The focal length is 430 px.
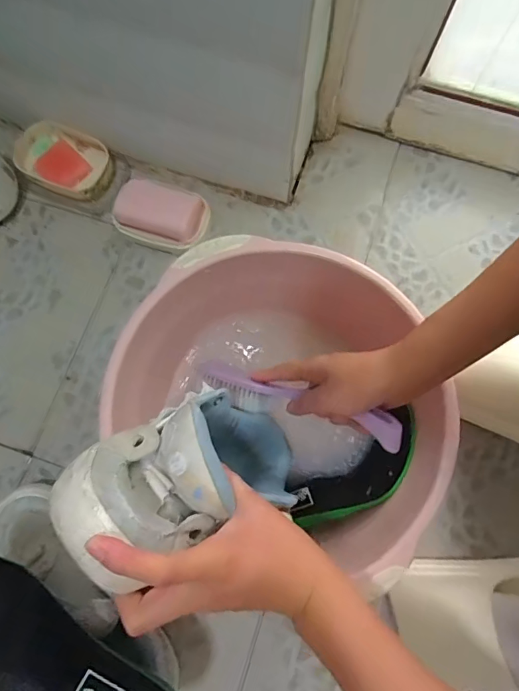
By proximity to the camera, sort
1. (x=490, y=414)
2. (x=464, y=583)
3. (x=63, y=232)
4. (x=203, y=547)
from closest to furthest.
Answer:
1. (x=203, y=547)
2. (x=464, y=583)
3. (x=490, y=414)
4. (x=63, y=232)

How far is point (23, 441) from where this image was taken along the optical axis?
19.60 inches

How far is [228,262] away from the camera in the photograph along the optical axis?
0.41 metres

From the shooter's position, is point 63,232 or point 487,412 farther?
point 63,232

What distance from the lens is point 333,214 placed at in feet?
1.90

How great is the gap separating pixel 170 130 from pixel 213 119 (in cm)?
6.1

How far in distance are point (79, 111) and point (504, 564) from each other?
0.71m

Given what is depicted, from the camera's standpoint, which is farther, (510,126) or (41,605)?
(510,126)

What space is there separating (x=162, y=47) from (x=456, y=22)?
0.30m

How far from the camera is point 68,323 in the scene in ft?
1.74

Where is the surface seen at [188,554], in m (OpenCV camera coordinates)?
(-0.042, 0.123, 0.250)

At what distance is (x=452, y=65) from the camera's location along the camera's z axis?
483 millimetres

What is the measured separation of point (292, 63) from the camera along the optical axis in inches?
14.60

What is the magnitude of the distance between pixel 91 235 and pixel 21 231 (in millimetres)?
93

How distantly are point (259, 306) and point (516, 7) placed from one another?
383 mm

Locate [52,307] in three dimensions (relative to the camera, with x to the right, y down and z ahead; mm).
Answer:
(-261, -48, 537)

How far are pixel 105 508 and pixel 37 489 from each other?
0.855 feet

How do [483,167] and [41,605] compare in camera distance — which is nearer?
[41,605]

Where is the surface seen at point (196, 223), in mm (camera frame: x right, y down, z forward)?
(-82, -157, 548)

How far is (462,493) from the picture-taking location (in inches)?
18.91

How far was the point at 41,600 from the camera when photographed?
335 millimetres

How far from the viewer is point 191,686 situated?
0.44 m

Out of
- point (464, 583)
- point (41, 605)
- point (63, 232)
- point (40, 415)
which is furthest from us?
point (63, 232)
